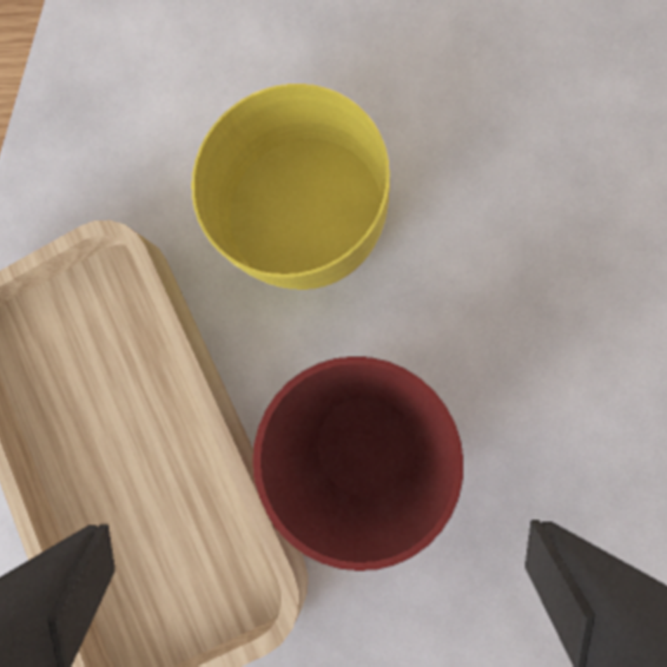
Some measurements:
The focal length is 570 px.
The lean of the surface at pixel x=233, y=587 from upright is 90°.
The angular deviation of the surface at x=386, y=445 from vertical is 90°.
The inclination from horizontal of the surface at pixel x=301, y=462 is 81°.
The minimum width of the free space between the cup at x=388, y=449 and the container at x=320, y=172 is 4.6 centimetres.
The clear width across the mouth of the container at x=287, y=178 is 8.9 centimetres.
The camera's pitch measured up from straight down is 9°.
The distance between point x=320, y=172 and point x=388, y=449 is 14.9 centimetres.
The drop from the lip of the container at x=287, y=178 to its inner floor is 4.7 centimetres.
